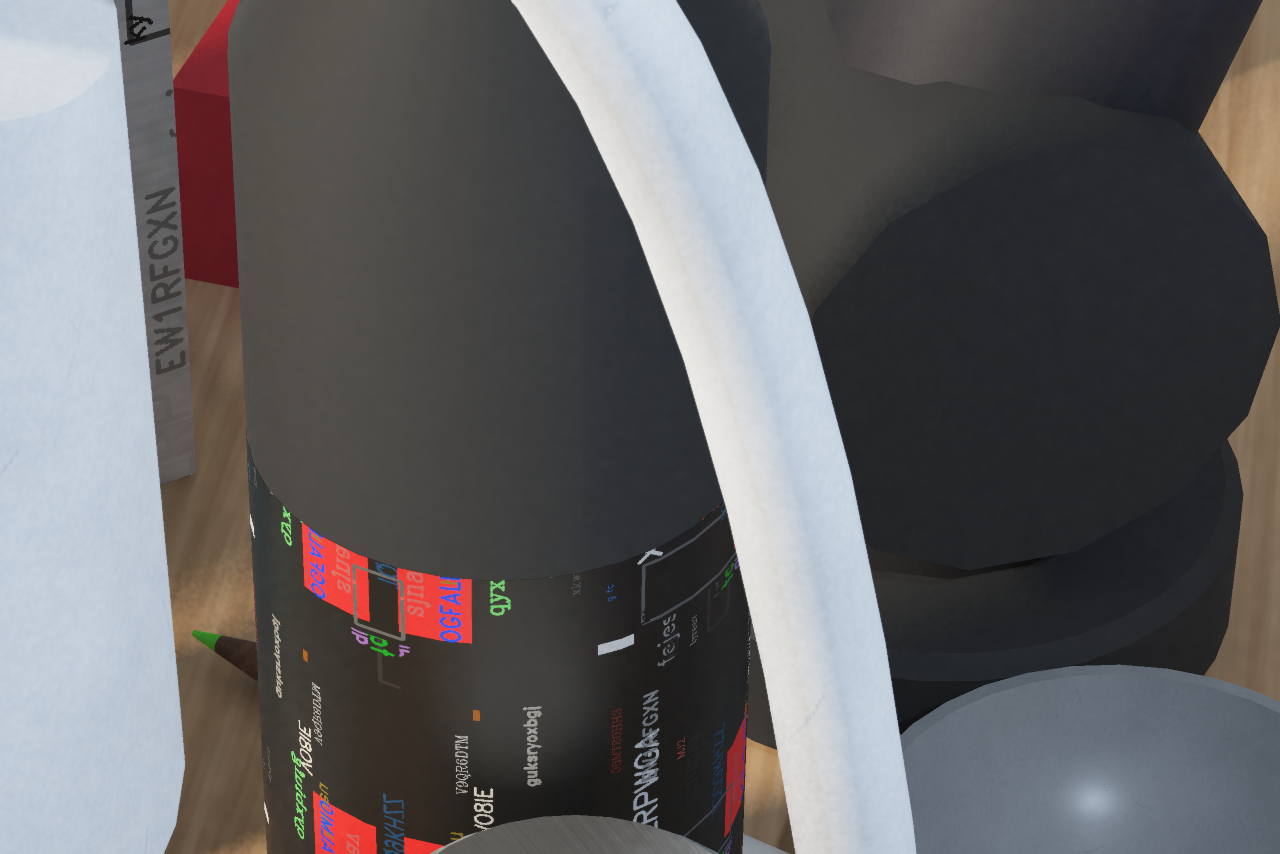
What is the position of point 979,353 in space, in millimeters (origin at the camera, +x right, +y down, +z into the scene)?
(66, -14, 894)

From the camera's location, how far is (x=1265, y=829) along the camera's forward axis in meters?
0.924

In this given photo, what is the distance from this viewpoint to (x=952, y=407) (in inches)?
35.45

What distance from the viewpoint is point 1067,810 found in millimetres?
932

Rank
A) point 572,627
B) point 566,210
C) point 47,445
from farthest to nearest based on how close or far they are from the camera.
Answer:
1. point 572,627
2. point 566,210
3. point 47,445

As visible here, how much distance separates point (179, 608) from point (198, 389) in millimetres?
77

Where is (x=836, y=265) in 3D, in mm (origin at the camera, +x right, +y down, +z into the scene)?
(37, -31, 876)

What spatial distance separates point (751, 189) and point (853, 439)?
480 mm

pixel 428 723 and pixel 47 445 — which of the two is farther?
pixel 428 723

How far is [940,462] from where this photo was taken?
2.980 feet

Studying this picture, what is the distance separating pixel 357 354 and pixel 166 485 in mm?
295

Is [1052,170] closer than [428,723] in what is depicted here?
No

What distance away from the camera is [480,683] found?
0.776m

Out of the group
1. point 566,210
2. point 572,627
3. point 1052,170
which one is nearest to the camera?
point 566,210

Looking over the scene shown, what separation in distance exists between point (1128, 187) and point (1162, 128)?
0.059 feet

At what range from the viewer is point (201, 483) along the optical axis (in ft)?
3.375

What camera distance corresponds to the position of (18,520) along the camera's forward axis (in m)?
0.429

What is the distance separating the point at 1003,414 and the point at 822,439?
0.473m

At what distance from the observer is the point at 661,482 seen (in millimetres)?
761

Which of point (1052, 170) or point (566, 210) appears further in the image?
point (1052, 170)

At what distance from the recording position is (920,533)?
0.918 meters

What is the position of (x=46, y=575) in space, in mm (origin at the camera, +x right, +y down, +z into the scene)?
(-56, 14, 435)

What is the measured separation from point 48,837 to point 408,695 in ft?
1.088
